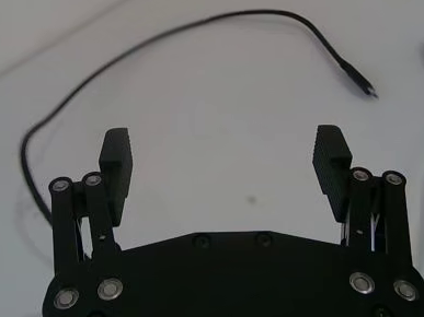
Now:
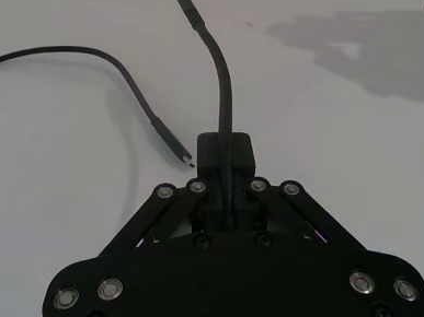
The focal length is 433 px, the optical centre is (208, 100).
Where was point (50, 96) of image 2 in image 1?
[254, 47]
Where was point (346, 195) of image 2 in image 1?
out of view
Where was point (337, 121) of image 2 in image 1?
out of view
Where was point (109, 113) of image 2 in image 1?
[303, 58]
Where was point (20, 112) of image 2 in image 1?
[231, 58]
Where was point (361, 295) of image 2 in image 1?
on the gripper
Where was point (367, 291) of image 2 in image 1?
on the gripper
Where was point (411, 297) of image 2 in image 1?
on the gripper
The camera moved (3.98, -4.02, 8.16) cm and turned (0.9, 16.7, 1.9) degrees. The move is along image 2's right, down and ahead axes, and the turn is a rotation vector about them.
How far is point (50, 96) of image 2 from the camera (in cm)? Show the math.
In image 1: (254, 47)
Lens distortion: small
With the camera's turn undone = (254, 47) rotated by (-0.9, -16.7, -1.9) degrees = (125, 54)
Disparity in x = 125 - 50 = 75 px
Pixels from centre = 125 - 208 = -83 px
Depth = (focal length * move right - pixels from centre * move ahead) / disparity = (433 * 3.98 - (-83) * 8.16) / 75 = (1723.34 - (-677.28)) / 75 = 2400.62 / 75 = 32.0 cm
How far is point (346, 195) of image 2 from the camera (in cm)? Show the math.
In image 1: out of view, so can't triangulate
Estimated depth: about 24.2 cm
